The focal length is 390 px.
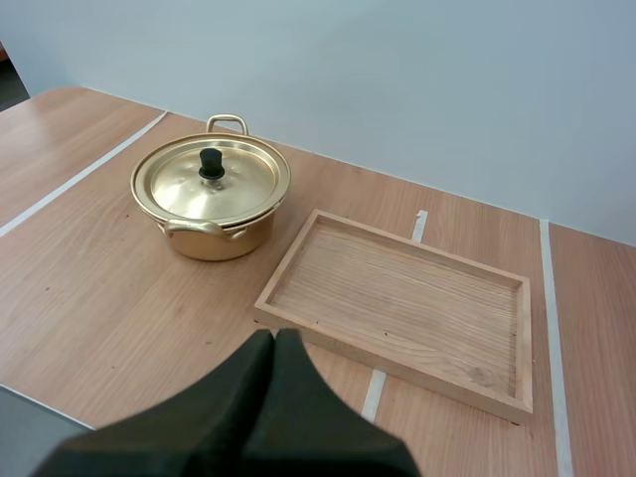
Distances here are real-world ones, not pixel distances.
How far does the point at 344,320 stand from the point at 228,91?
1.312ft

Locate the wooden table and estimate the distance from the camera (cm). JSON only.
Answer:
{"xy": [100, 288], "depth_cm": 39.5}

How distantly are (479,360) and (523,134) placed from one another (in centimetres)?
28.5

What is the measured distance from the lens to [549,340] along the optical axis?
0.401m

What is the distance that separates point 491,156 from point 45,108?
688mm

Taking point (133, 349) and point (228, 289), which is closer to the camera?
point (133, 349)

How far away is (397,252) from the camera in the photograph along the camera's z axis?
1.497ft

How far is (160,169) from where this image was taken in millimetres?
432

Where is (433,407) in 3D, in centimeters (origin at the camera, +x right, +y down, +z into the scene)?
(10.0, 14.7, 34.0)

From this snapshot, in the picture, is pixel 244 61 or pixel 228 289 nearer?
pixel 228 289

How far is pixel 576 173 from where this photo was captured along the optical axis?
0.480 metres

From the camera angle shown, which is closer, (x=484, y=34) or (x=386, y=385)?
(x=386, y=385)

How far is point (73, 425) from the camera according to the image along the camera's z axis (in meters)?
0.312

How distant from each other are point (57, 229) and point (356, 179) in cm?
38.7

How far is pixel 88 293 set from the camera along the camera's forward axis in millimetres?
388

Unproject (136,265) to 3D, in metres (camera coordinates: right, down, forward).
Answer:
(-0.201, 0.026, 0.419)

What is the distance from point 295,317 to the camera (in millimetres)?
366

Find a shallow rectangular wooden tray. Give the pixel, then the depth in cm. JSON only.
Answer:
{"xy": [397, 299], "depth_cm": 41.0}

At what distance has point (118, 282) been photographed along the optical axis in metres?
0.402
